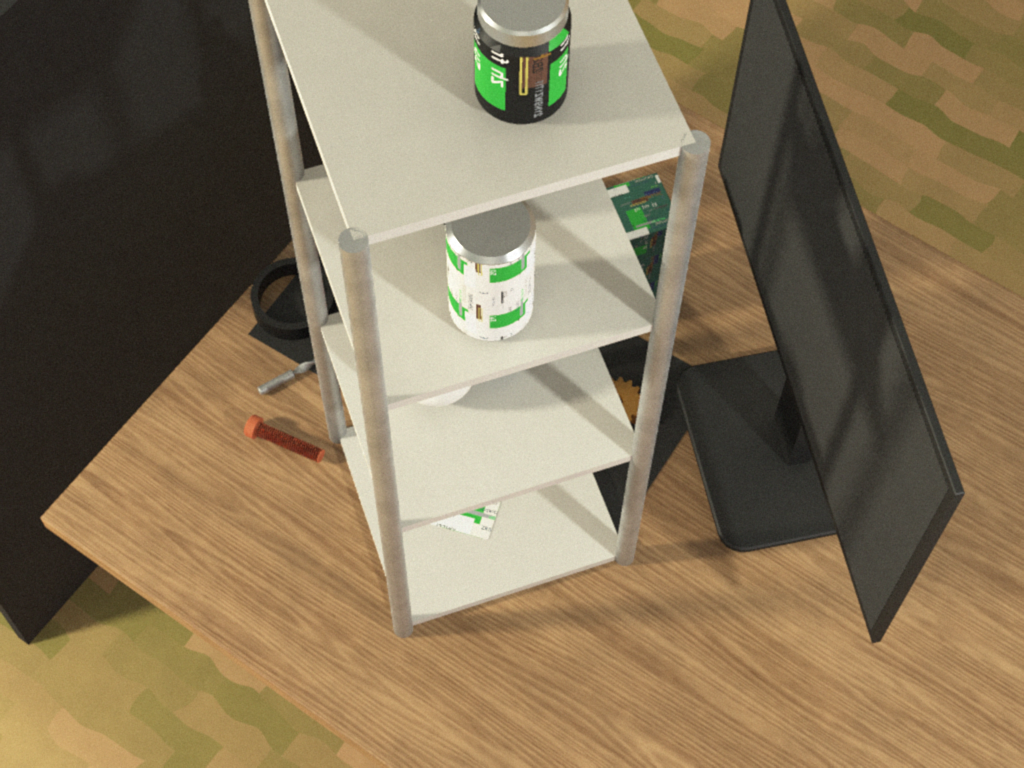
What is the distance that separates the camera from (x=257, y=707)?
8.444ft

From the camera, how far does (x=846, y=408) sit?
1.593 m

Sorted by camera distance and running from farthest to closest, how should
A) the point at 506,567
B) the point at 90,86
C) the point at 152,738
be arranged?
the point at 152,738 → the point at 90,86 → the point at 506,567

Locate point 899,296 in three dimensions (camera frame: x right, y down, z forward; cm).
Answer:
(43.1, -9.7, 198.8)

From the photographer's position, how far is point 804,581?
6.003 ft

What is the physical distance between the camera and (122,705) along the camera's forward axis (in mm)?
2573

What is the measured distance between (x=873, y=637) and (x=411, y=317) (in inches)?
21.87

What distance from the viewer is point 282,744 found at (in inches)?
100.35

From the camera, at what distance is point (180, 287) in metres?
2.414

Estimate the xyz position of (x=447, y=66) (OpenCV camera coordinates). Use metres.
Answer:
(-0.044, -0.217, 1.219)

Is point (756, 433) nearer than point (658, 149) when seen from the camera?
No

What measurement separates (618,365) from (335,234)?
576 mm

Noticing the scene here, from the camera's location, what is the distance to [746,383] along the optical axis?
1.923 meters

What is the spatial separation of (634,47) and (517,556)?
729mm

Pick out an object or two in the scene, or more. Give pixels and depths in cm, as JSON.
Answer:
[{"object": "bolt", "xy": [282, 439], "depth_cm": 187.7}]

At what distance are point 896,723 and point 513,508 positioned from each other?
0.439m

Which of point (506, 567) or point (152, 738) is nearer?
point (506, 567)

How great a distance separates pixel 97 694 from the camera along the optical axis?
258.1cm
